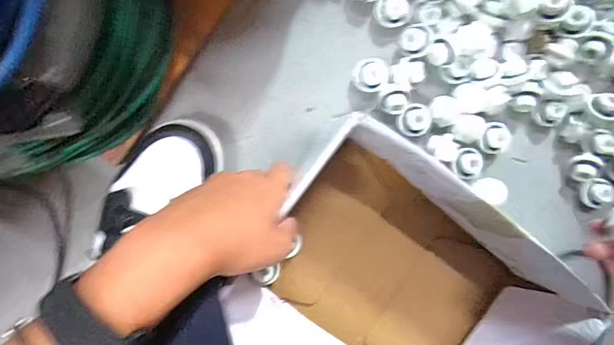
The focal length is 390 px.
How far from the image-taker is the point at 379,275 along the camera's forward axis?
418 millimetres

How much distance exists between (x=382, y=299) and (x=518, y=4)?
0.33 metres

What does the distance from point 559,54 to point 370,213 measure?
0.814ft

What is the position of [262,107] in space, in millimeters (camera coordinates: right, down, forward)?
(-46, -67, 399)

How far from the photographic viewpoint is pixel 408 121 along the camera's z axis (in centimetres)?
39.3

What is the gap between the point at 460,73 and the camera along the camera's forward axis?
1.300ft

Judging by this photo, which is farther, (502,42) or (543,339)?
(502,42)

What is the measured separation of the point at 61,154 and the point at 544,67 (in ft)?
1.53

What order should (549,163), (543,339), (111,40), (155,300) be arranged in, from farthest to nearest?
(549,163) > (543,339) > (111,40) > (155,300)

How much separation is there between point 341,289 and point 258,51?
262 millimetres

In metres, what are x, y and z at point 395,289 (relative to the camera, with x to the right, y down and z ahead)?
(0.095, 0.127, 0.424)

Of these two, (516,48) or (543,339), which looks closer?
(543,339)

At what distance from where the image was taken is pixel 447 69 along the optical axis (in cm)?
39.7

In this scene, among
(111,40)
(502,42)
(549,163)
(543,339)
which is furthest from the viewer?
(549,163)

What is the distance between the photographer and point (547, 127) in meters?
0.43

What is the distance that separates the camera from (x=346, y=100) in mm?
402

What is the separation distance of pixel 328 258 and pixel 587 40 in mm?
342

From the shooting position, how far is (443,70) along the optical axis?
39.7 cm

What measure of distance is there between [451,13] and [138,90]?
30.0cm

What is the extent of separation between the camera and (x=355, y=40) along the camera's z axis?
15.60 inches

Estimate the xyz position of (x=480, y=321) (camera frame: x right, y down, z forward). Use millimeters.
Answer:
(189, 162, 430)

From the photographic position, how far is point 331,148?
0.941ft

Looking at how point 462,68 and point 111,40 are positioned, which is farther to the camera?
point 462,68
